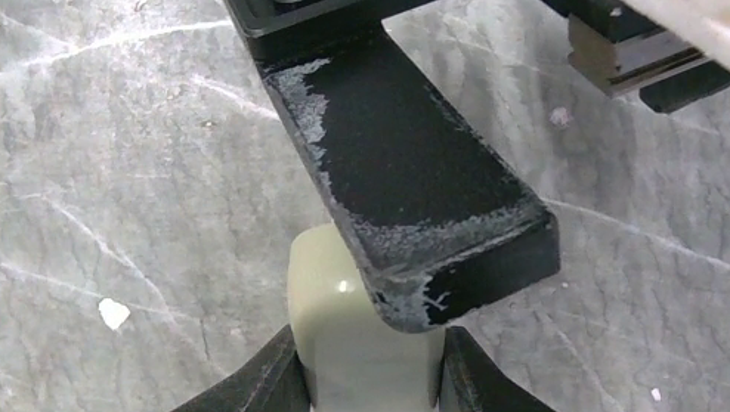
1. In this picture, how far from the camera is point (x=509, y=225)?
68 millimeters
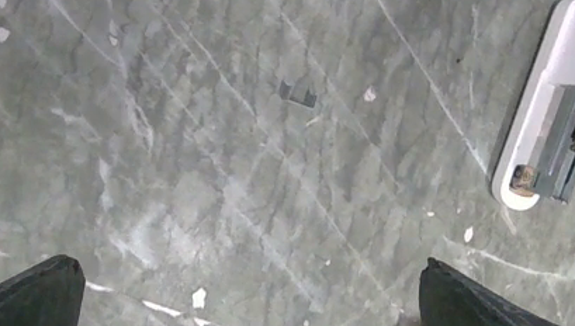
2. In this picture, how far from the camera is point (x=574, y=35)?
309 millimeters
